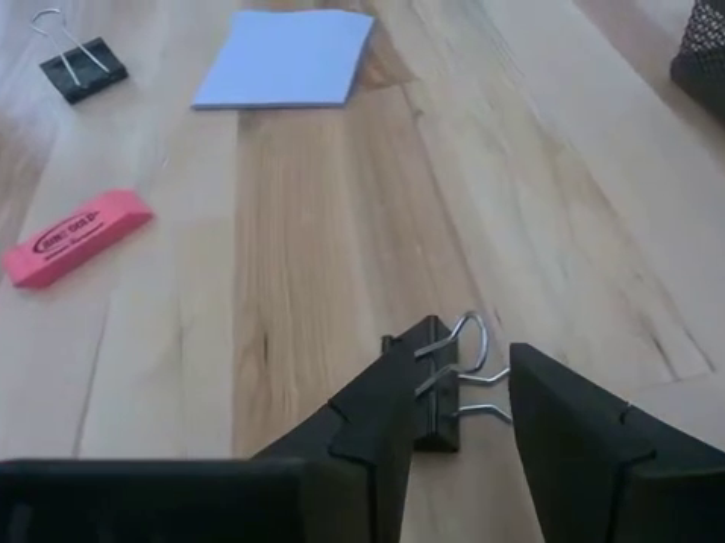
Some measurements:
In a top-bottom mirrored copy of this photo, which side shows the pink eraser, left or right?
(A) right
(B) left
B
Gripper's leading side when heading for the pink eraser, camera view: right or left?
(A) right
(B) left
B
